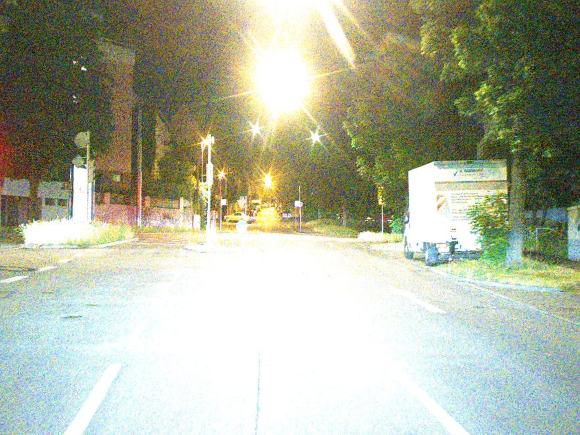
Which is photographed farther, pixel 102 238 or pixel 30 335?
pixel 102 238

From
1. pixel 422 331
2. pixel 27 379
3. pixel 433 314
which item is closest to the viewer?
pixel 27 379

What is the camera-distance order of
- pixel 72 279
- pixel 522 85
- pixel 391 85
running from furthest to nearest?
pixel 391 85, pixel 522 85, pixel 72 279

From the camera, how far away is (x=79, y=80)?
138 feet

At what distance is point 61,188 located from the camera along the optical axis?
55482 mm

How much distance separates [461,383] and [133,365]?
316 cm

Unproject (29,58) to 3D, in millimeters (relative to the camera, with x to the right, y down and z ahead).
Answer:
(-13402, -7809, 41638)

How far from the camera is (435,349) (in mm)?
9457

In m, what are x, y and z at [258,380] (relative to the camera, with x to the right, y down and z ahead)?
(-0.29, 1.42, 7.44)

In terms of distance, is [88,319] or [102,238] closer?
[88,319]

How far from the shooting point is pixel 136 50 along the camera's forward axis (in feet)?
215

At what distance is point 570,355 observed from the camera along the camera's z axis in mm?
9225

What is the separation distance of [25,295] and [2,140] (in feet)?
90.0

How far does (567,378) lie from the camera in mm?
7881

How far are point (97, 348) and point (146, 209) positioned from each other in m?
53.4

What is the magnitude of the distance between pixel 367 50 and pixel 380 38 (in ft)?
2.77

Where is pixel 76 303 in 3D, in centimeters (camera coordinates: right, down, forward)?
(-350, 134, 1329)

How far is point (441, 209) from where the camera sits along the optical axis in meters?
23.7

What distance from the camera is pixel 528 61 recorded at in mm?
18431

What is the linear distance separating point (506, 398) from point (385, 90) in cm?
2934

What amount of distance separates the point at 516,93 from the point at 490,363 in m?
11.3

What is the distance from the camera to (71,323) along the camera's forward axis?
1097cm

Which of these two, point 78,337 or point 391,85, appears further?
point 391,85
